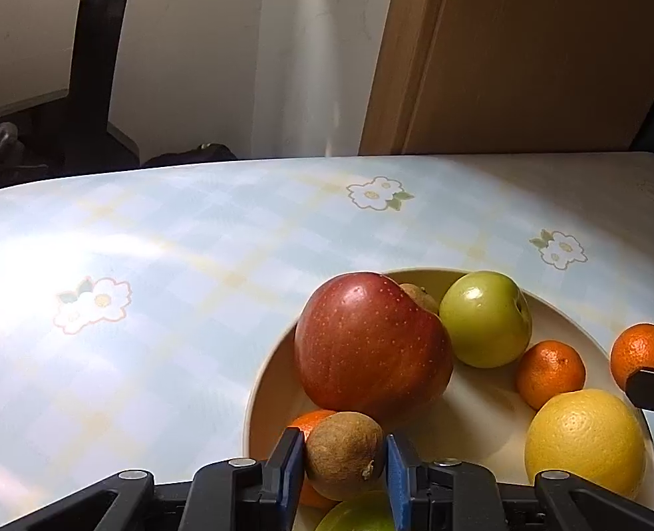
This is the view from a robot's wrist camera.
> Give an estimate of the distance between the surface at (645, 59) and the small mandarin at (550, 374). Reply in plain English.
The segment joining the surface at (645, 59) and the small mandarin at (550, 374) has a length of 39.5cm.
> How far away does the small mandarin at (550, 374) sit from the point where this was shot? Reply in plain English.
Seen from the camera, the small mandarin at (550, 374) lies at a depth of 21.6cm.
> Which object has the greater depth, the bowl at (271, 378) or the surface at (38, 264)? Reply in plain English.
Between the surface at (38, 264) and the bowl at (271, 378), the one that lies farther from the camera is the surface at (38, 264).
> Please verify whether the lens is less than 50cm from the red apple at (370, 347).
Yes
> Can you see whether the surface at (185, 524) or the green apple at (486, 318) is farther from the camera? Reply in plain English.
Between the surface at (185, 524) and the green apple at (486, 318), the object deeper in the scene is the green apple at (486, 318).
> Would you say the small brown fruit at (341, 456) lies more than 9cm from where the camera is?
Yes
